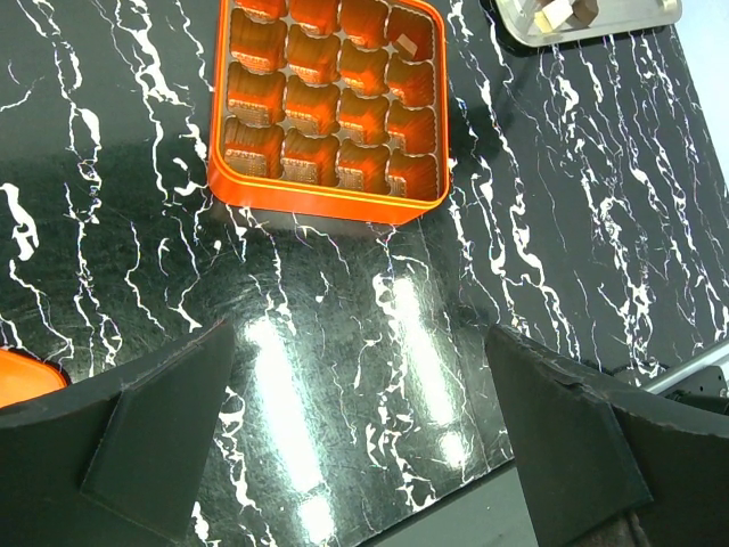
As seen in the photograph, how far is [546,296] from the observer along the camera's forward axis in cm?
46.2

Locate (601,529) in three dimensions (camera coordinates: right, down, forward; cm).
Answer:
(4.4, 4.7, 8.2)

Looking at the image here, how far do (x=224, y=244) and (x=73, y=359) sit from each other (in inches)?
5.01

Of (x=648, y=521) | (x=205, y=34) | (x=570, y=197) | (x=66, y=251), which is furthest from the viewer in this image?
(x=570, y=197)

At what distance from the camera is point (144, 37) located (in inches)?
13.35

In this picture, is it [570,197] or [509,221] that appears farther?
[570,197]

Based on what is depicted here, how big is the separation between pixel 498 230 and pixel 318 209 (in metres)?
0.197

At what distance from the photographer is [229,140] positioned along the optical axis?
0.336 m

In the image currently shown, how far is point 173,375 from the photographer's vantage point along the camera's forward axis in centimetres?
10.0

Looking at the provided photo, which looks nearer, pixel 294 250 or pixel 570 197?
pixel 294 250

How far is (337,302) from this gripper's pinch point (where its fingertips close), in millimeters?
223

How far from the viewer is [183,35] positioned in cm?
35.1

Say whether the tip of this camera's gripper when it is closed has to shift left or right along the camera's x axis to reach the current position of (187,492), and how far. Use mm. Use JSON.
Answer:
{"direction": "left", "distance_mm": 43}

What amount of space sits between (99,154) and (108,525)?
1.017 ft

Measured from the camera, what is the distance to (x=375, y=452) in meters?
0.365

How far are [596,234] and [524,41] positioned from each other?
23.0cm

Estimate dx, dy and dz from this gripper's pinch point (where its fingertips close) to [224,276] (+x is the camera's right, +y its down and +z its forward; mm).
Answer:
(-106, -20, 189)

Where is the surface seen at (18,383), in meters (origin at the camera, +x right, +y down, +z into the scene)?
(-0.216, 0.066, 0.273)

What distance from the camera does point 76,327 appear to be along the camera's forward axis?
0.295 m

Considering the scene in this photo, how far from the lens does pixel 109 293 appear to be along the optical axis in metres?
0.306

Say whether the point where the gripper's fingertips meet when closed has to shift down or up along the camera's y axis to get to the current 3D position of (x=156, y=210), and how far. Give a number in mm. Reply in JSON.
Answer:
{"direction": "up", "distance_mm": 69}

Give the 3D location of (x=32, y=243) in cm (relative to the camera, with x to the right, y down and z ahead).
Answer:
(-22.2, -2.3, 29.2)

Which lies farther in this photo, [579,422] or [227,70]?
[227,70]

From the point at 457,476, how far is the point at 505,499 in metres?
0.056

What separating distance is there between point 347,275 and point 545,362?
277mm

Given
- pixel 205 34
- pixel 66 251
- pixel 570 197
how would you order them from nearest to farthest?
1. pixel 66 251
2. pixel 205 34
3. pixel 570 197

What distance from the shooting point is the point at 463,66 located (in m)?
0.461
